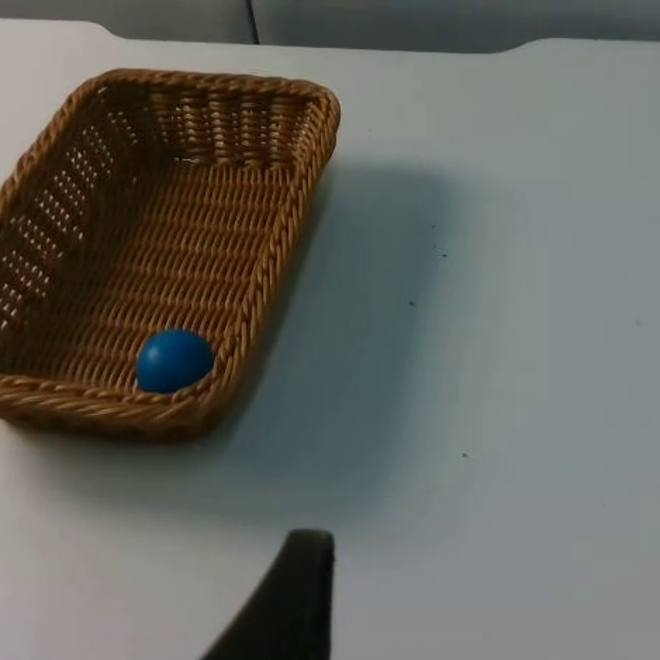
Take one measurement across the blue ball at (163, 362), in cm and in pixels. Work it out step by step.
Actual size ≈ 4.2 cm
Edge pixels: (134, 371), (211, 349)
Apparent size = √((211 − 134)² + (371 − 349)²) = 80 px
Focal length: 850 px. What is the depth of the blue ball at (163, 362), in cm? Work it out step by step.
Depth = focal length × actual size ÷ apparent size = 850 × 4.2 ÷ 80 = 44.6 cm
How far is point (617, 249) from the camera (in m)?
0.550
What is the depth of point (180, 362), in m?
0.454
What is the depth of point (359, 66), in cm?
71.0
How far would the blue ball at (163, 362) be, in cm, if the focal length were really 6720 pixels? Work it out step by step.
Depth = focal length × actual size ÷ apparent size = 6720 × 4.2 ÷ 80 = 352.8 cm
